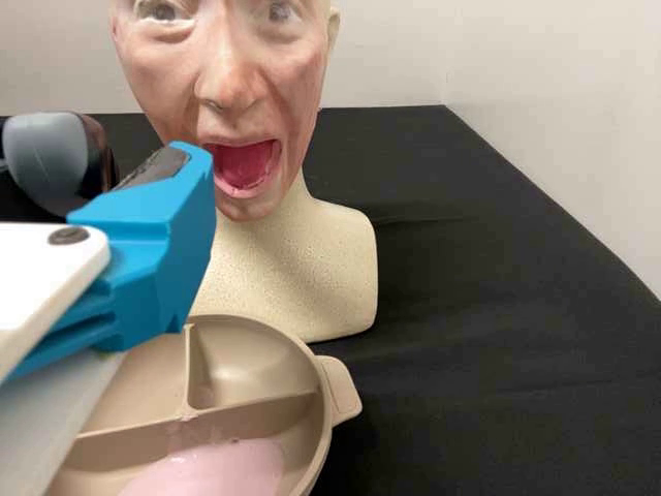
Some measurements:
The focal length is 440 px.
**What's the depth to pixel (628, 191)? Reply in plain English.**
Pixel (628, 191) sits about 451 millimeters away.

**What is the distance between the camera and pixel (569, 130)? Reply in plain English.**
I'd say 544 millimeters.

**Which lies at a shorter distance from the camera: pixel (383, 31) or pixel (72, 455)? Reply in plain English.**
Pixel (72, 455) is in front.

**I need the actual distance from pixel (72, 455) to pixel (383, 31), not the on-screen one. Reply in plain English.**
About 877 millimeters apart.

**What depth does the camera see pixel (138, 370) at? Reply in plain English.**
Looks like 324 millimeters.

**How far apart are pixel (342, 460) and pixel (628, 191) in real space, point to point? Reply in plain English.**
I get 382 millimeters.

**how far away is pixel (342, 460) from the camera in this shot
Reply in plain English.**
Around 287 millimeters.

